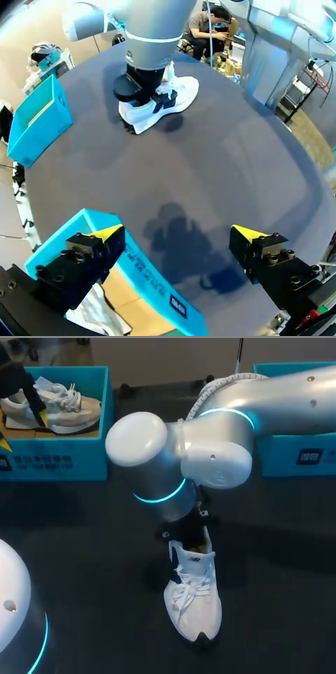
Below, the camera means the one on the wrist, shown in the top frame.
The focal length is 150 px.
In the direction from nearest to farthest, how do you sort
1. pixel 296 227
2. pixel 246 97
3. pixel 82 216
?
1. pixel 82 216
2. pixel 296 227
3. pixel 246 97

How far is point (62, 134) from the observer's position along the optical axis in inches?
18.68

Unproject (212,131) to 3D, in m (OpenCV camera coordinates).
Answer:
(0.133, -0.109, 0.423)

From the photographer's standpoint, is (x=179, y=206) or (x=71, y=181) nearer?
(x=179, y=206)

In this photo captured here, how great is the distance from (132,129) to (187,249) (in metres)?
0.361

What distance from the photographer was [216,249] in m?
0.306

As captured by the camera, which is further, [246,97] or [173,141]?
[246,97]

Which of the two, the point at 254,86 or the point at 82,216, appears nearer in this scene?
the point at 82,216

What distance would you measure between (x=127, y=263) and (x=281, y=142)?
0.563 metres

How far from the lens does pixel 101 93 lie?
0.536 meters

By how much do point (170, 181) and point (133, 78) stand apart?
0.269 metres

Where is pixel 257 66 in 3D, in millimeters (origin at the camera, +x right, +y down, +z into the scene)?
(474, -563, 551)

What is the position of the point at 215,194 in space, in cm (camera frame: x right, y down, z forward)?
(12.0, 6.6, 35.6)

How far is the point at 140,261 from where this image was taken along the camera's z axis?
0.864ft

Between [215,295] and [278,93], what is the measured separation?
1035mm

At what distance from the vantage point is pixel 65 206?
36.9cm

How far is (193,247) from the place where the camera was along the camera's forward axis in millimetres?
312

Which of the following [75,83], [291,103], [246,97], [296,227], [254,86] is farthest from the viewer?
[291,103]

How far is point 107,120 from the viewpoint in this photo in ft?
1.547

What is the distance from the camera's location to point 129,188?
377 millimetres

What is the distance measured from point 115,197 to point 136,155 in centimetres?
12.9

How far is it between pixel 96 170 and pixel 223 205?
0.366 meters

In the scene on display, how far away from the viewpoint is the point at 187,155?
40.0cm
